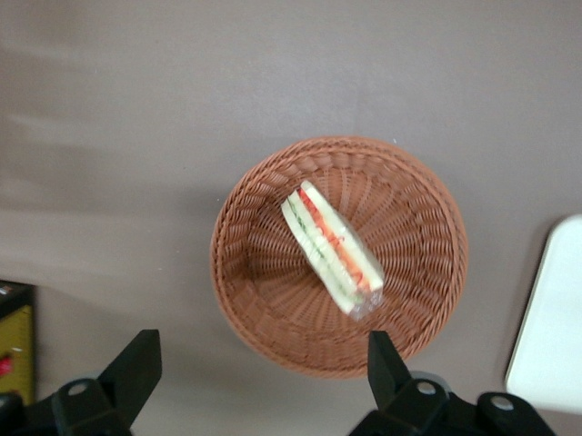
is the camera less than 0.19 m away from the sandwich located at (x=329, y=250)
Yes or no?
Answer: no
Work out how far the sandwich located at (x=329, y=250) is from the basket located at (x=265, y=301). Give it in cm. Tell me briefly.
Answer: distance from the sandwich located at (x=329, y=250) to the basket located at (x=265, y=301) is roughly 14.9 cm
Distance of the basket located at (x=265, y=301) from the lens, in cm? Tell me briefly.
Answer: The basket located at (x=265, y=301) is at a depth of 45.9 cm.
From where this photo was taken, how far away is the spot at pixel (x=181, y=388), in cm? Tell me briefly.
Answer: The distance from the camera to the spot at pixel (x=181, y=388) is 50.9 cm.
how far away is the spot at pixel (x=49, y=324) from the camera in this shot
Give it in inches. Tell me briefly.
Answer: Looking through the camera, the spot at pixel (x=49, y=324) is about 19.4 in away.
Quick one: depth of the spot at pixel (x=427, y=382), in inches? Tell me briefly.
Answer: The camera sees the spot at pixel (x=427, y=382) at a depth of 4.2 in.
